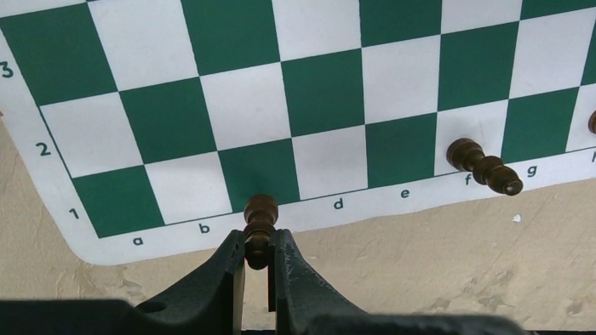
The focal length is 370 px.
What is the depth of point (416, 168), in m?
0.196
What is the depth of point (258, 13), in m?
0.154
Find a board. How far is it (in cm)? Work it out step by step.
Position in the image: (198, 88)
Edges: (3, 116), (588, 116)
Apparent size = 588 - 3 = 585 px
True size ≈ 28.9 cm
Depth = focal length × true size / apparent size = 370 × 28.9 / 585 = 18.3 cm
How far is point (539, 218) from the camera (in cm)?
22.2
